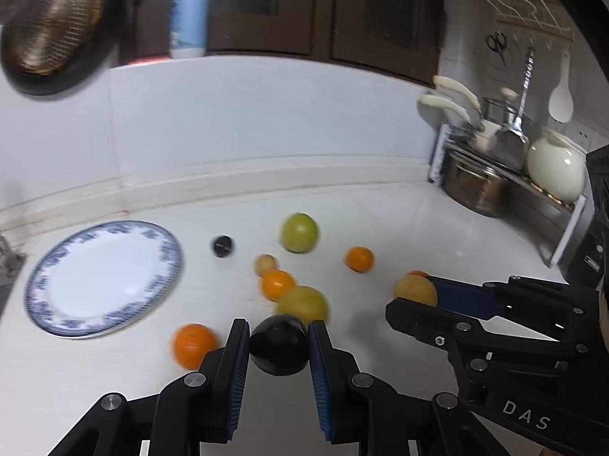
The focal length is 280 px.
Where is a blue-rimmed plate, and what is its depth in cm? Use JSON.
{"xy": [103, 278], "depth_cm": 30.1}
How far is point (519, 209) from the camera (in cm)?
57.4
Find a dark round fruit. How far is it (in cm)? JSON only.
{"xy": [279, 351], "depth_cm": 11.6}
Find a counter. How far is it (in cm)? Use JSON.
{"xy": [396, 230], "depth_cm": 43.9}
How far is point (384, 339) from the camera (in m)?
0.260
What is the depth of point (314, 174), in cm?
53.8
